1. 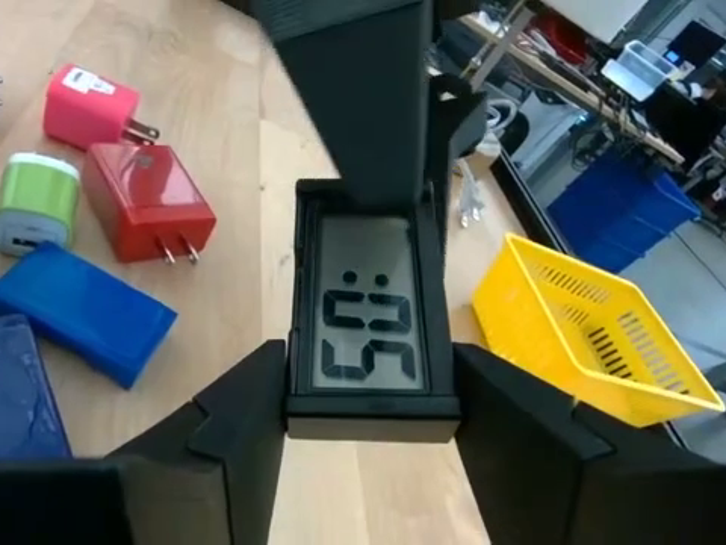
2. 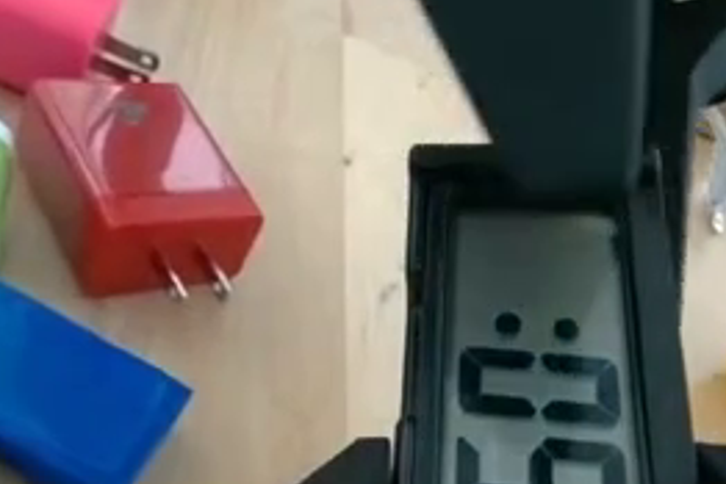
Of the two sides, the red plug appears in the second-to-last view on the left.
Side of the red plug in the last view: left.
